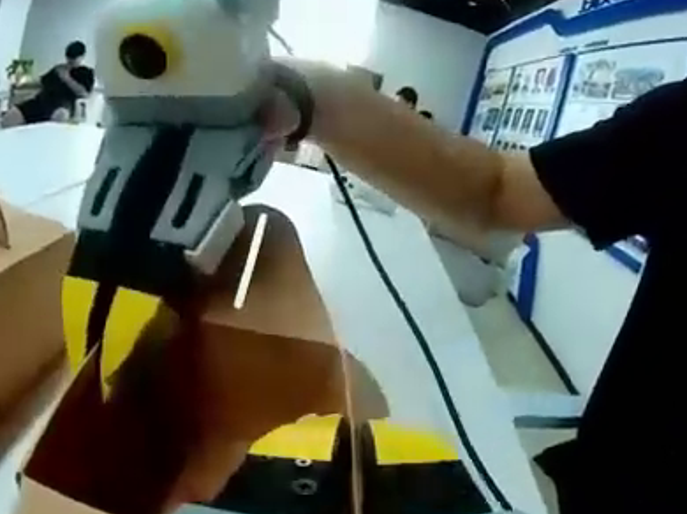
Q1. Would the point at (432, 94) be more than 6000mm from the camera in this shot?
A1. nope

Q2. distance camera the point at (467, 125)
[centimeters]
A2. 397.5cm, roughly.

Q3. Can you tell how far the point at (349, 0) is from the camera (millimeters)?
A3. About 3535mm.

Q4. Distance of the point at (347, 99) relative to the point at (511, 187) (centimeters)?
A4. I get 16.8cm.

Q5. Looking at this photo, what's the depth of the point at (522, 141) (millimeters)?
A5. I'd say 2569mm.

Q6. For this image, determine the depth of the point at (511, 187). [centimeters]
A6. That's 30.2cm.

